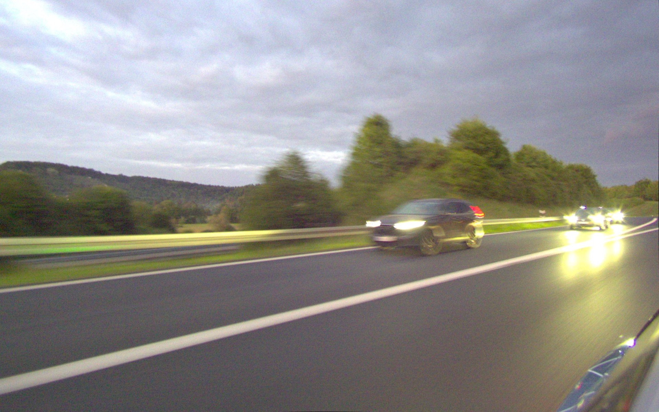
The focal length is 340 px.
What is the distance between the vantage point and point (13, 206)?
45468mm

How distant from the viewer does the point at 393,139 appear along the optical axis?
38.5 m

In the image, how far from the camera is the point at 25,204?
45.9 metres

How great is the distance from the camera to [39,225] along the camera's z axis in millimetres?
47743

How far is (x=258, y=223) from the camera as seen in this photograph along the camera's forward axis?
2809 cm

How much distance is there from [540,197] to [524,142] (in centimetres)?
1385

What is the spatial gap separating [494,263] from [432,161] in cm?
2878

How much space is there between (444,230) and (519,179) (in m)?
33.2

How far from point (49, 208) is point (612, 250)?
204ft

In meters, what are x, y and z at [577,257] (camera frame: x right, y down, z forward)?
(7.04, 1.49, 9.52)

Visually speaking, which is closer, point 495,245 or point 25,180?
point 495,245

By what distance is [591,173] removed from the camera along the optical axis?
7577 centimetres

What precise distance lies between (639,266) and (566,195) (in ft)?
180

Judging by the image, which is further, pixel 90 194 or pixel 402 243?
pixel 90 194

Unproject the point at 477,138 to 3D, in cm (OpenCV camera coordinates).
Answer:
(1692, -678, 3780)

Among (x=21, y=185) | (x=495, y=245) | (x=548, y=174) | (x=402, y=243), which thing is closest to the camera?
(x=402, y=243)

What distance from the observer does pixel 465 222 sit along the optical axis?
35.7 ft

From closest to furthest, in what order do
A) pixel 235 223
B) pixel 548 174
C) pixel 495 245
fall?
pixel 495 245
pixel 235 223
pixel 548 174

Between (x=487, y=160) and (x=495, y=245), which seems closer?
(x=495, y=245)

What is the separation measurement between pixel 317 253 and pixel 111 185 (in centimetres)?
6197

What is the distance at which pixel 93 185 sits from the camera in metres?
58.8

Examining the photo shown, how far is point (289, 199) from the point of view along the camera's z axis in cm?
2927

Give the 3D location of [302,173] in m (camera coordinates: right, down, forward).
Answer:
(-2.05, -2.57, 31.52)
